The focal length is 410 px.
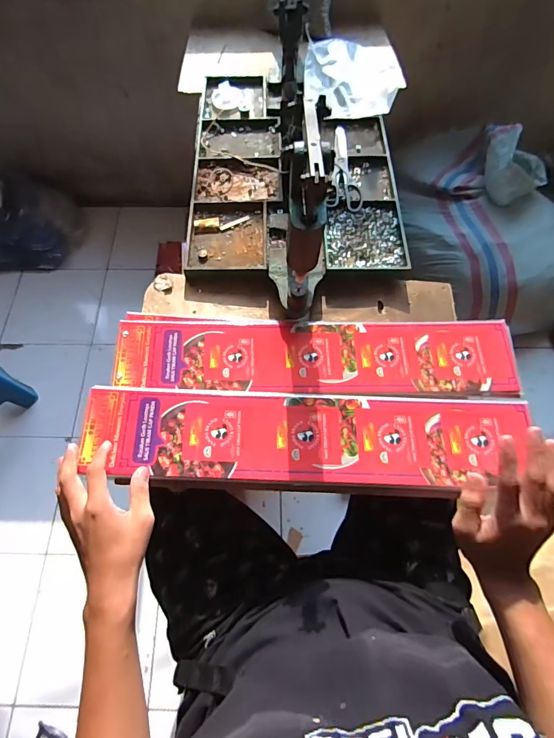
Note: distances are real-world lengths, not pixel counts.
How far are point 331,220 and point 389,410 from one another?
1.112ft

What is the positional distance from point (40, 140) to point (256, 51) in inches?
37.48

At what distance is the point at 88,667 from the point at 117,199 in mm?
1564

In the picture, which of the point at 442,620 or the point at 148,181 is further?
the point at 148,181

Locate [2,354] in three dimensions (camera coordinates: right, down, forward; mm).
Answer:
(-984, -54, 1419)

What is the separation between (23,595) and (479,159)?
1.857 metres

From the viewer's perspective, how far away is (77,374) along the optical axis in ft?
4.551

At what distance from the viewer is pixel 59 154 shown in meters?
1.454

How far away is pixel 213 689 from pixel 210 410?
31.3cm

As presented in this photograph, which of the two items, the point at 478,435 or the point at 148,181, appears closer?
the point at 478,435

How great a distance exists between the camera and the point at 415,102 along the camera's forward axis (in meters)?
1.273

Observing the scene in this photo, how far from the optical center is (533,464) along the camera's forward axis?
0.457 m

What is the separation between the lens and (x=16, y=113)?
1.355 meters

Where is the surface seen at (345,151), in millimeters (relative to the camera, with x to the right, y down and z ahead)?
(127, -407, 755)

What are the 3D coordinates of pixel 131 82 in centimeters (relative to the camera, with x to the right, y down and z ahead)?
(-44.9, -89.0, 119.2)

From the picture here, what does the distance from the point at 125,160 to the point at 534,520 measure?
1529mm

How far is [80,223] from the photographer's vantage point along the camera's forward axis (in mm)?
1598

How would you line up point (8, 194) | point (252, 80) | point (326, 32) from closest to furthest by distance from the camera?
point (252, 80)
point (326, 32)
point (8, 194)

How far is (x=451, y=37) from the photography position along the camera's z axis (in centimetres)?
117.2

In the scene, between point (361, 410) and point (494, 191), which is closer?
point (361, 410)

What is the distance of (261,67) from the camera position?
0.927m

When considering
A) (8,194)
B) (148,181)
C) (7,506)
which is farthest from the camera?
(8,194)

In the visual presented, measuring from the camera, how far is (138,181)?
145.4cm
